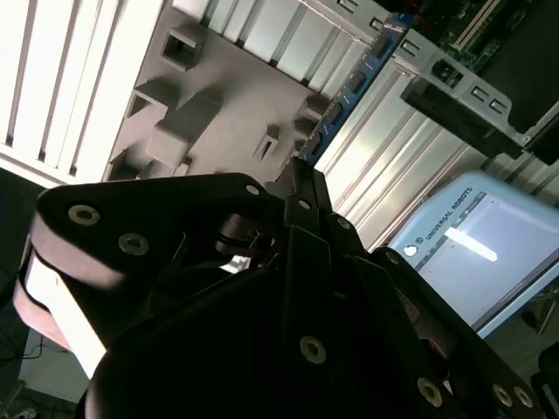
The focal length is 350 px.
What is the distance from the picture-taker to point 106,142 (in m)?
0.420

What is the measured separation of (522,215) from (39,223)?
0.484 meters

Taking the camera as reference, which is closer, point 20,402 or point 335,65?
point 335,65

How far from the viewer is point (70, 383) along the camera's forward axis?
1925mm

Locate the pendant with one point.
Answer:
(463, 244)

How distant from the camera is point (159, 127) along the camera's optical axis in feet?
0.847

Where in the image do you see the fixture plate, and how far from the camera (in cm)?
(218, 95), 37.9 cm

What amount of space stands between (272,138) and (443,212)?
0.217 m

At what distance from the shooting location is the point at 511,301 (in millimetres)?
497

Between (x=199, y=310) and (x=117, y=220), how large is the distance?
0.029 metres

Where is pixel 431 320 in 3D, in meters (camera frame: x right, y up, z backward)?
(0.047, -0.035, -0.106)

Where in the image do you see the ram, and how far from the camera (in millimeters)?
(355, 82), 165 millimeters

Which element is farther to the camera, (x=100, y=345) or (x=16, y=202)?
(x=16, y=202)

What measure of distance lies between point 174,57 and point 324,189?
259 millimetres

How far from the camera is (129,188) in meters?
0.090

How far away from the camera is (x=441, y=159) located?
16.13 inches

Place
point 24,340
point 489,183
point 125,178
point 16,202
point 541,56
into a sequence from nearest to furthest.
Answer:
point 541,56 < point 489,183 < point 125,178 < point 16,202 < point 24,340

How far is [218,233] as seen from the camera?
0.366 ft

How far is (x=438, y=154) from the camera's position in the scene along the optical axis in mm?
407

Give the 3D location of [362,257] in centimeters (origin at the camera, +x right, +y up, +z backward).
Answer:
(2.8, -1.7, -11.6)
